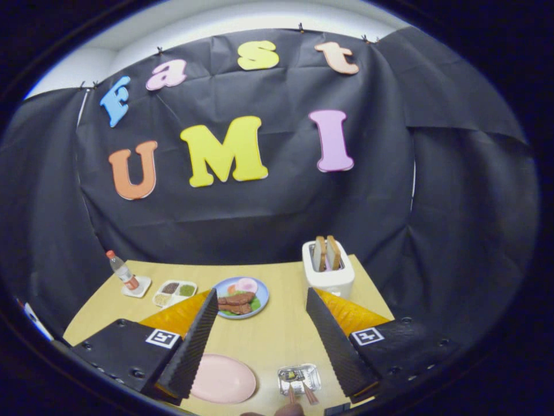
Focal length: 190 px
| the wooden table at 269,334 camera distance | 387 mm. |
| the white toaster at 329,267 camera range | 466 mm. |
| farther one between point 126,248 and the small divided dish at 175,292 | Point 126,248. |
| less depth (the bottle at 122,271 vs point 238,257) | The bottle at 122,271. |
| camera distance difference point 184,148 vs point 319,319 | 595 mm. |
